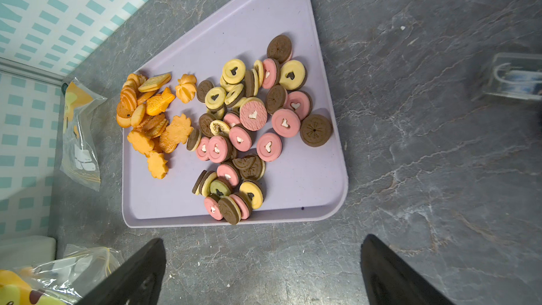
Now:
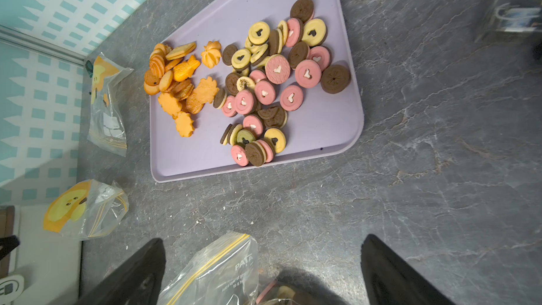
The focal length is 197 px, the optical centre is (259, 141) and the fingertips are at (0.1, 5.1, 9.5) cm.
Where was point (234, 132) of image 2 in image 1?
[206, 182]
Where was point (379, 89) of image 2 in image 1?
[364, 144]
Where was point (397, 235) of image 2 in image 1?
out of view
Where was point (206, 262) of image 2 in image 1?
out of view
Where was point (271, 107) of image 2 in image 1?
[246, 156]
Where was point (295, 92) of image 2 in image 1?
[272, 141]
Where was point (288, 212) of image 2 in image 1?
[267, 278]
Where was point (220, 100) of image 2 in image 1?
[193, 142]
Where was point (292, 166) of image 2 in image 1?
[271, 224]
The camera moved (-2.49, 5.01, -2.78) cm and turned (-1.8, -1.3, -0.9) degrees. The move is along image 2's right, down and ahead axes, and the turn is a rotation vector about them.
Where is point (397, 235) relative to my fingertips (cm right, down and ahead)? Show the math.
Same point in image 1: out of view, so can't triangulate
Depth: about 18.9 cm
Right of the camera: about 13.2 cm
Down from the camera: about 8.4 cm
Offset = (right, down, depth) - fingertips = (13.2, 8.4, 18.9) - (0.1, 5.1, 9.5) = (13.1, 3.3, 9.4) cm
Between the fingers? no
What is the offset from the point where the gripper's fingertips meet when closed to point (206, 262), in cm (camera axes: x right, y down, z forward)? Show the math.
Same point in image 1: out of view, so can't triangulate
Depth: about 22.2 cm
Right of the camera: about -6.0 cm
Down from the camera: about 12.7 cm
Offset = (right, down, depth) - fingertips = (-6.0, 12.7, 22.2) - (0.1, 5.1, 9.5) = (-6.1, 7.6, 12.7) cm
Between the fingers? no
